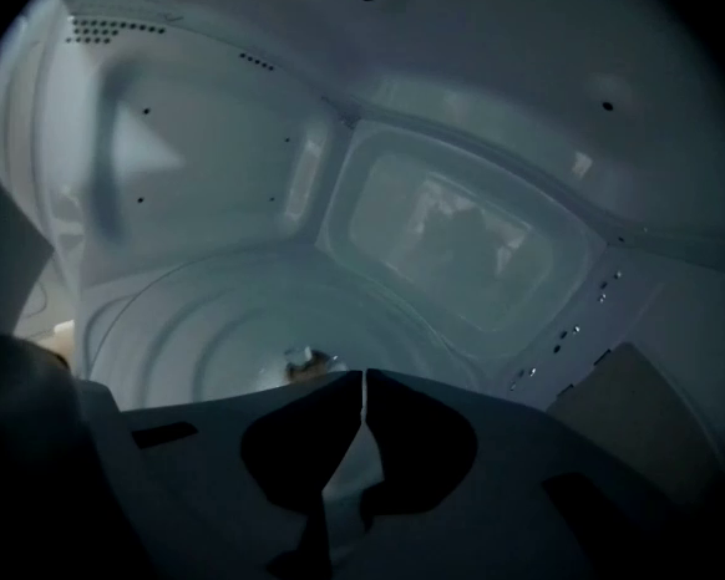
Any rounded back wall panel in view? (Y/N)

Y

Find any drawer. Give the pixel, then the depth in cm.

This photo doesn't show any drawer.

